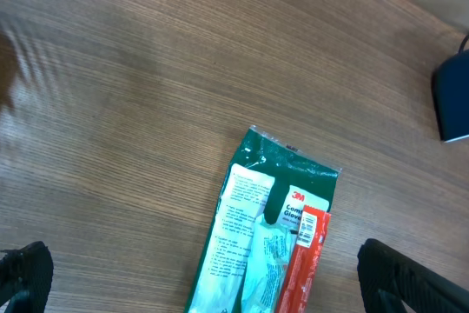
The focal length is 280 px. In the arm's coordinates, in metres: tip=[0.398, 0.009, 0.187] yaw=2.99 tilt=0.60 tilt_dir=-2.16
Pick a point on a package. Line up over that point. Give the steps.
Package: pixel (277, 182)
Where the gripper would land: (157, 205)
Error right in the image ≈ 0.130 m
Error up in the image ≈ 0.025 m
Image right, in the arm's axes = (cos(yaw), sin(yaw)) = (cos(2.99), sin(2.99)) = (-0.989, 0.151)
Image up, in the arm's axes = (-sin(yaw), cos(yaw)) = (-0.151, -0.989)
Move = error right × image right + error up × image up = 0.130 × (-0.989, 0.151) + 0.025 × (-0.151, -0.989) = (-0.132, -0.005) m
New position = tip + move = (0.398, 0.009) + (-0.132, -0.005) = (0.266, 0.004) m
Distance to move = √((-0.132)² + (-0.005)²) = 0.132 m
Lined up already (within 0.02 m)? 0.132 ≥ 0.02, so no
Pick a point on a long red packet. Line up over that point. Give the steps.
Long red packet: pixel (316, 217)
Where the gripper would land: (157, 205)
Error right in the image ≈ 0.178 m
Error up in the image ≈ -0.016 m
Image right, in the arm's axes = (cos(yaw), sin(yaw)) = (cos(2.99), sin(2.99)) = (-0.989, 0.151)
Image up, in the arm's axes = (-sin(yaw), cos(yaw)) = (-0.151, -0.989)
Move = error right × image right + error up × image up = 0.178 × (-0.989, 0.151) + (-0.016) × (-0.151, -0.989) = (-0.174, 0.043) m
New position = tip + move = (0.398, 0.009) + (-0.174, 0.043) = (0.224, 0.052) m
Distance to move = √((-0.174)² + 0.043²) = 0.179 m
Lined up already (within 0.02 m)? 0.179 ≥ 0.02, so no
